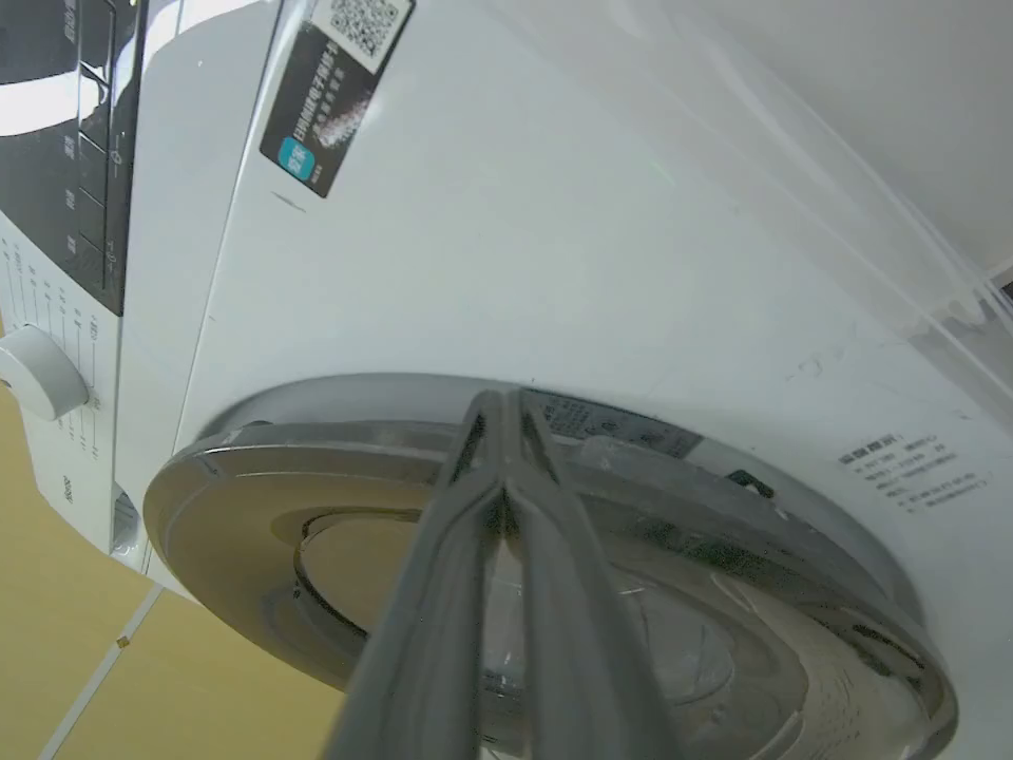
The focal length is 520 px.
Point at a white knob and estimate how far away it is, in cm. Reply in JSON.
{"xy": [37, 373], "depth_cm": 32.1}
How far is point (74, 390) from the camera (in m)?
0.33
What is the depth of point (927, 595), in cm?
23.1
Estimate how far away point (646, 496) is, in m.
0.19
